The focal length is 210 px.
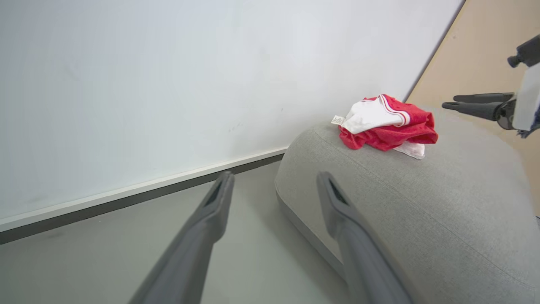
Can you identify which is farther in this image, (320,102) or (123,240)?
(320,102)

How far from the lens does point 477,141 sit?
0.596m

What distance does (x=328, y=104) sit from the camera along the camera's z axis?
3.062ft

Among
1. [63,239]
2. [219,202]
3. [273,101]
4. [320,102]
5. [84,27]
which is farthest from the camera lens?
[320,102]

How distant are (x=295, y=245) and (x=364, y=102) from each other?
0.440 metres

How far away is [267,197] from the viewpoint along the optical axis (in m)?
0.745

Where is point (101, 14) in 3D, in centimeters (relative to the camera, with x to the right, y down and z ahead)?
(-28.5, -24.6, 32.5)

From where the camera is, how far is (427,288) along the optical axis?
351 millimetres

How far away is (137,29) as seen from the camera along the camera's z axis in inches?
14.52

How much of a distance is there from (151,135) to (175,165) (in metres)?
0.127

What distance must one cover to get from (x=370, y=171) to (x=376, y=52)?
2.447 feet

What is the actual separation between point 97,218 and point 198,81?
448 millimetres

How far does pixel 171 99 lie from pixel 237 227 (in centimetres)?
39.6

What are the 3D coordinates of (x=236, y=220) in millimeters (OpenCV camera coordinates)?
(-107, 183, 637)

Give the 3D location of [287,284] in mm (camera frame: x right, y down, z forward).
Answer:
(44, 317, 521)

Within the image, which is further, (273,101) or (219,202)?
(273,101)

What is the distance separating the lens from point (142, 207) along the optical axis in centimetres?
58.7

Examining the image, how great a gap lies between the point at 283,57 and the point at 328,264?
0.627 m

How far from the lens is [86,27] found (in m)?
0.322

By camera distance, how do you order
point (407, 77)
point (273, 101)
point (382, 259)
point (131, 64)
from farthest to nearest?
point (407, 77) → point (273, 101) → point (131, 64) → point (382, 259)

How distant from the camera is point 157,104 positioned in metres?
0.471

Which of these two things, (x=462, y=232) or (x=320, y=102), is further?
(x=320, y=102)

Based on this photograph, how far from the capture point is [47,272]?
40.5cm
